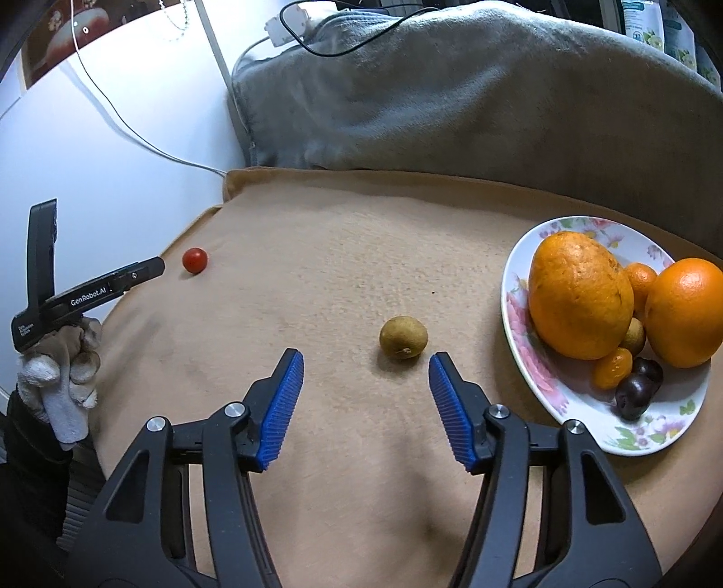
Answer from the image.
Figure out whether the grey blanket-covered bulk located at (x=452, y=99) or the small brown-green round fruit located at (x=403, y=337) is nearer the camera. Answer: I'd say the small brown-green round fruit.
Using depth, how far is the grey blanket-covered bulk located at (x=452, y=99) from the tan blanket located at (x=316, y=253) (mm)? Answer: It comes to 192 mm.
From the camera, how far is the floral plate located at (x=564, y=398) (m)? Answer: Maybe 0.105 m.
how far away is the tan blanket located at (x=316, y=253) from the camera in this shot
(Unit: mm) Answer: Close to 260 mm.
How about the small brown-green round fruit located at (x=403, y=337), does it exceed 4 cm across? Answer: no
